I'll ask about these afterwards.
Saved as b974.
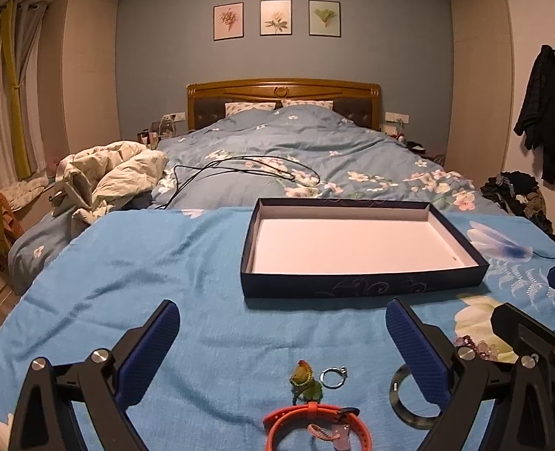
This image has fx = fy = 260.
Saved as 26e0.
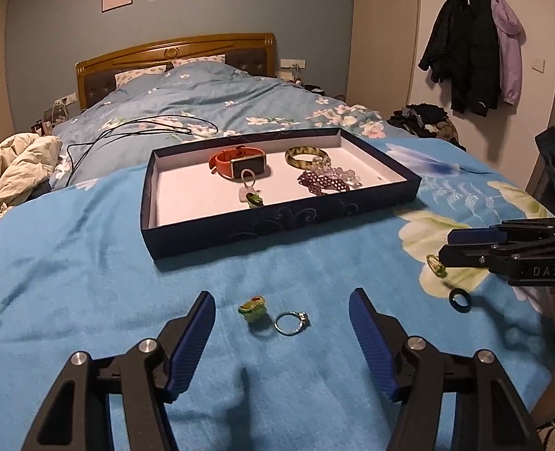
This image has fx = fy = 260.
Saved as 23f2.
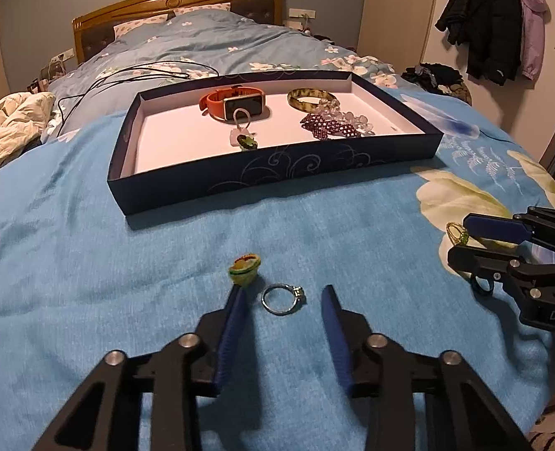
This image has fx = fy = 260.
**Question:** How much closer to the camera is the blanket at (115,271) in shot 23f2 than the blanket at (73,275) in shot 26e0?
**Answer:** 4.1 cm

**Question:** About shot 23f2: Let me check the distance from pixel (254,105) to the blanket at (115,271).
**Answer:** 20.6 cm

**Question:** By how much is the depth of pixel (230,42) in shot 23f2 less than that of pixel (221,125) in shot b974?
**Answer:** 93.0 cm

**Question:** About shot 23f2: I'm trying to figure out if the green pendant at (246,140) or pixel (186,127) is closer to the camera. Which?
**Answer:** the green pendant at (246,140)

